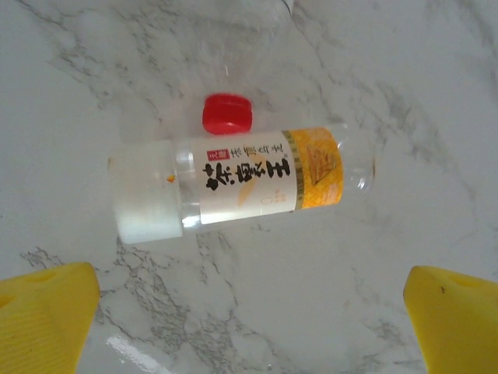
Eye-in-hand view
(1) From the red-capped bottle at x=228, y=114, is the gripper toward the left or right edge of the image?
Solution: right
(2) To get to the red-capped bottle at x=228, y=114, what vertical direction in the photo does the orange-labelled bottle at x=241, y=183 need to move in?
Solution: up
